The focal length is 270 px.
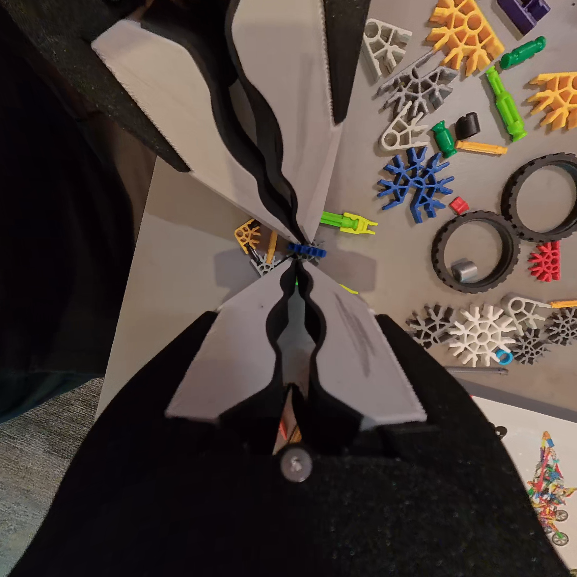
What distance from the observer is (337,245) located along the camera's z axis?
155 millimetres

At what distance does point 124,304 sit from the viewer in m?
0.170

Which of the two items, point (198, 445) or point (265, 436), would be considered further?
point (265, 436)

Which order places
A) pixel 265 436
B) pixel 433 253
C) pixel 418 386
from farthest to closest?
pixel 265 436, pixel 433 253, pixel 418 386

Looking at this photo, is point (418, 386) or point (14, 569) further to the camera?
point (418, 386)

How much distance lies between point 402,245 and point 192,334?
0.122 metres

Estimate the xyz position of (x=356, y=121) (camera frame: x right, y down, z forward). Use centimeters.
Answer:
(3.6, -8.7, 14.2)

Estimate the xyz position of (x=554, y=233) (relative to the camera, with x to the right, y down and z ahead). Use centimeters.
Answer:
(14.2, -2.9, 14.0)

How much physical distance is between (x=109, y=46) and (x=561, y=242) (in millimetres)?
216

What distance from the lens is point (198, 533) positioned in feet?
0.141

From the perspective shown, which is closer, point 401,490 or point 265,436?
point 401,490

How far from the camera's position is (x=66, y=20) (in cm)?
7.2

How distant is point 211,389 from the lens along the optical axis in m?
0.070

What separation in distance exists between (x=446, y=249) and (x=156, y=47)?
0.499 feet

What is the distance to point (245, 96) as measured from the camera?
0.142 meters

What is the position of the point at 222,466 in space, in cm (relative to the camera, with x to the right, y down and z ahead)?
(-1.2, 3.3, 5.1)

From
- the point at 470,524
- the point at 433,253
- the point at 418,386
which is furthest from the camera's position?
the point at 433,253

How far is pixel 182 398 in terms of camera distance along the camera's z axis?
68 mm

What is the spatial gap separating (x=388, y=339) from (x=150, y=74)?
106 mm

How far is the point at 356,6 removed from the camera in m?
0.068

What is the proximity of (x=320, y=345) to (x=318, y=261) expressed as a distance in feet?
0.265

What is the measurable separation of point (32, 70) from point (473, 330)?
0.354 metres

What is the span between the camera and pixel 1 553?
3.999 ft
